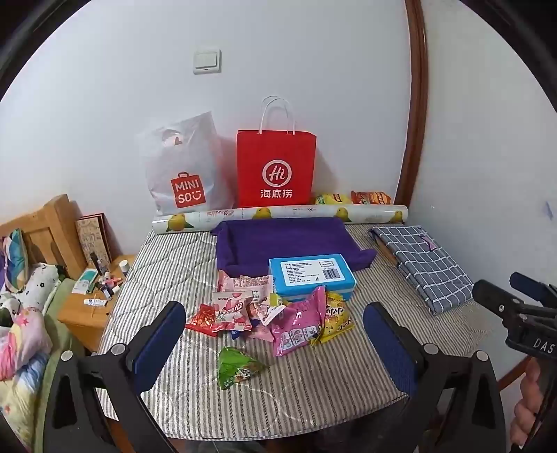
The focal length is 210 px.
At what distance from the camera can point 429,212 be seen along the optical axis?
0.70 meters

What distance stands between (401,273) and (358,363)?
30.0 centimetres

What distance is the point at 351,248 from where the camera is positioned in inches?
20.89

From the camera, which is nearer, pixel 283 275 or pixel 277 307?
pixel 277 307

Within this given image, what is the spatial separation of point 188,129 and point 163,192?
20.7cm

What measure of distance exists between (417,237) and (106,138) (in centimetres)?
112.6

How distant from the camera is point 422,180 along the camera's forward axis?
2.363 ft

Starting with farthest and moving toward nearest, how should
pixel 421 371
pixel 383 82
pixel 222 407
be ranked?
pixel 383 82 → pixel 222 407 → pixel 421 371

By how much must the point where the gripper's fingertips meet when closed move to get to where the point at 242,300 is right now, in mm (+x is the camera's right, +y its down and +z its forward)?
(-53, 61, 210)

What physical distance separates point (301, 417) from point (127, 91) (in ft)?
3.11

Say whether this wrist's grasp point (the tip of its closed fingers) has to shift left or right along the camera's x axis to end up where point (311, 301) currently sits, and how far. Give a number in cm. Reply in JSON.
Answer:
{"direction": "right", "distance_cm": 6.1}

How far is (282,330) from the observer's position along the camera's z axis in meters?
0.32

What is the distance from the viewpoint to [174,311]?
0.09m

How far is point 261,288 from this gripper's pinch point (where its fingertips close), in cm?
24.1

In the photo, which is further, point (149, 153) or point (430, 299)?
point (149, 153)

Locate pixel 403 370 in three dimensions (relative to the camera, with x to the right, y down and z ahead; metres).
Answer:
(0.051, 0.051, 0.062)

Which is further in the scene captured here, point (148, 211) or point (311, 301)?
point (148, 211)

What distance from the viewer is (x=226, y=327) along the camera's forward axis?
1.046ft

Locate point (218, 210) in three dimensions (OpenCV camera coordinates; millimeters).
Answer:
(-161, -90, 596)

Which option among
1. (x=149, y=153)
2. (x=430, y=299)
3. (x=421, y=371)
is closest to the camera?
(x=421, y=371)

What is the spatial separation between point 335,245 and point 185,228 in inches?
16.77

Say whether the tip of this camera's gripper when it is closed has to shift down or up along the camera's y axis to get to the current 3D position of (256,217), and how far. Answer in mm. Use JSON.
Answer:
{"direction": "up", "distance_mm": 103}

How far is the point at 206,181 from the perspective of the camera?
0.55 meters

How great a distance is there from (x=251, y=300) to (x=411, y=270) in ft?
1.26

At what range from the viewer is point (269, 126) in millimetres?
630

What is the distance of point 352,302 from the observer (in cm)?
41.2

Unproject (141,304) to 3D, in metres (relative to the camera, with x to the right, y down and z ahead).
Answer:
(-0.277, 0.130, 0.370)
